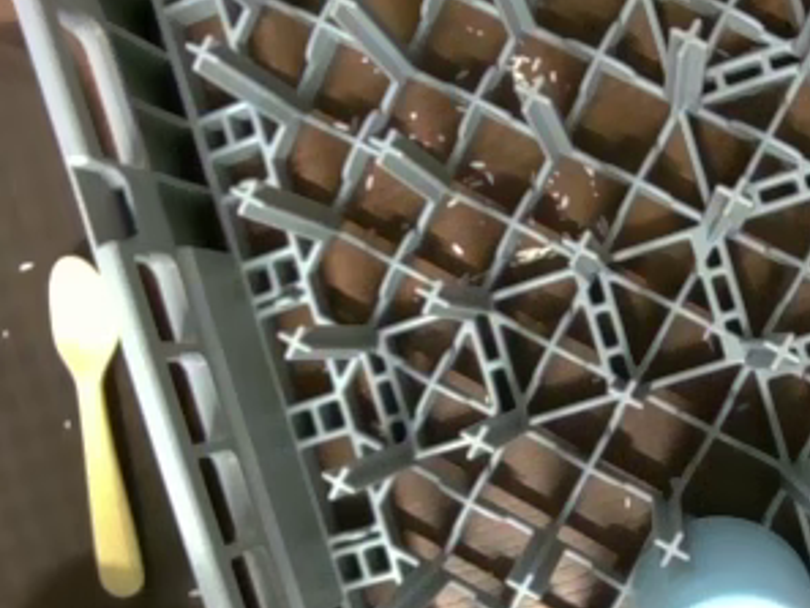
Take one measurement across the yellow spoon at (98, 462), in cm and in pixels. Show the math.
True size ≈ 15.8 cm
Edge pixels: (79, 258), (111, 592)
Size in pixels = sqrt((111 - 79)^2 + (592 - 258)^2) = 336 px
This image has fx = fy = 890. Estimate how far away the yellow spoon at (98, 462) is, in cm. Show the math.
Depth = focal length * true size / size in pixels = 890 * 15.8 / 336 = 41.9 cm
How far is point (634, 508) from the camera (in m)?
0.387
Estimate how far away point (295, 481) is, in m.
0.386
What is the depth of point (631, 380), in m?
0.372
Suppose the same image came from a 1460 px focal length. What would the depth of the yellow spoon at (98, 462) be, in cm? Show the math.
Depth = focal length * true size / size in pixels = 1460 * 15.8 / 336 = 68.7 cm
